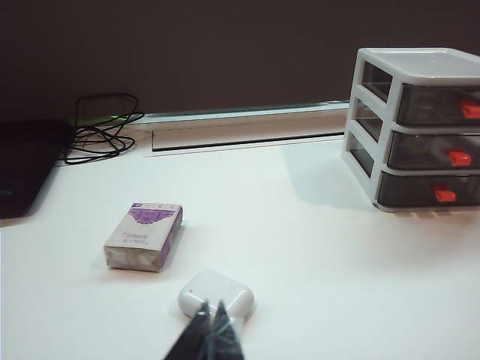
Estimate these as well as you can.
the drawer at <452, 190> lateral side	Right
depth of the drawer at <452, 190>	0.395 meters
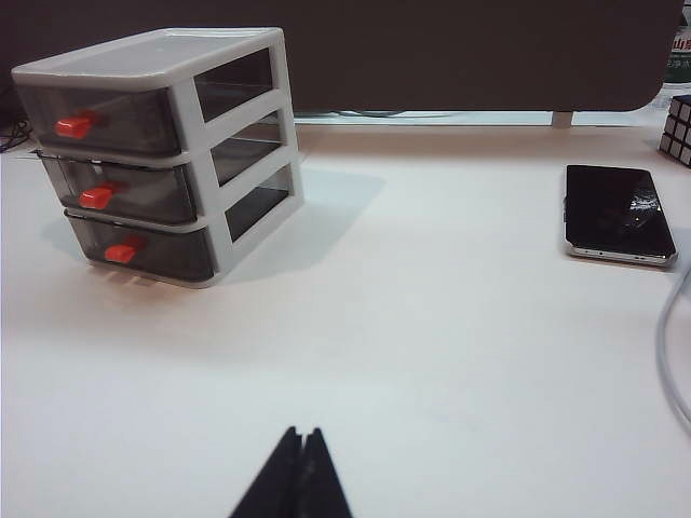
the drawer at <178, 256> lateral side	Left
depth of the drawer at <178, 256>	0.352 meters
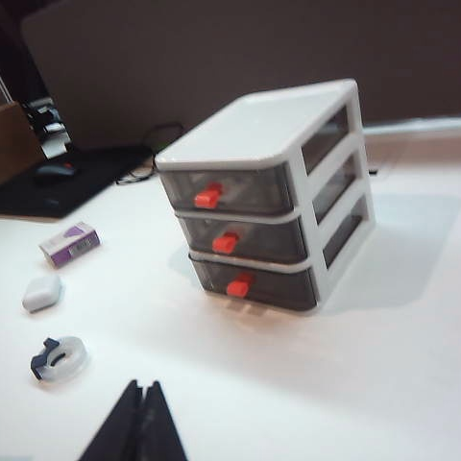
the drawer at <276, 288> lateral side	Right
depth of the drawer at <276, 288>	0.390 meters
